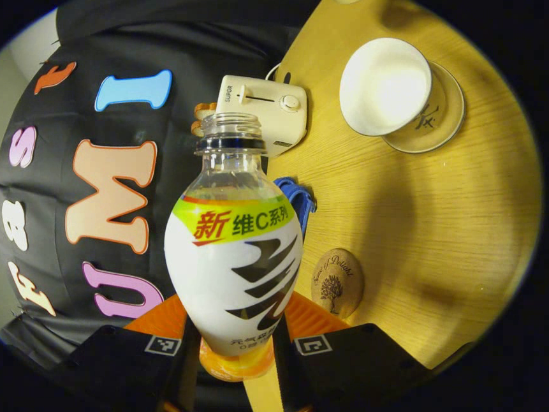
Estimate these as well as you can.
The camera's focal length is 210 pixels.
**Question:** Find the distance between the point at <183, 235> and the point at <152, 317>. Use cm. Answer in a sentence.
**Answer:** The real-world distance between the point at <183, 235> and the point at <152, 317> is approximately 6.7 centimeters.

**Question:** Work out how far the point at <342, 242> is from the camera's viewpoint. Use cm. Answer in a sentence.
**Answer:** The camera sees the point at <342, 242> at a depth of 25.5 centimeters.

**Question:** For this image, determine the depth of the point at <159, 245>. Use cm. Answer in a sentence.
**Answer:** The point at <159, 245> sits 60.1 centimeters from the camera.

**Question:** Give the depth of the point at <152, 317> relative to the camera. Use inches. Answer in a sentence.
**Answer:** The depth of the point at <152, 317> is 3.2 inches.

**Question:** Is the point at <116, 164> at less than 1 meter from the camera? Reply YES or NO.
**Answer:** YES

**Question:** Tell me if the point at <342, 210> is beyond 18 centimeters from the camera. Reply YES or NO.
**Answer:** YES

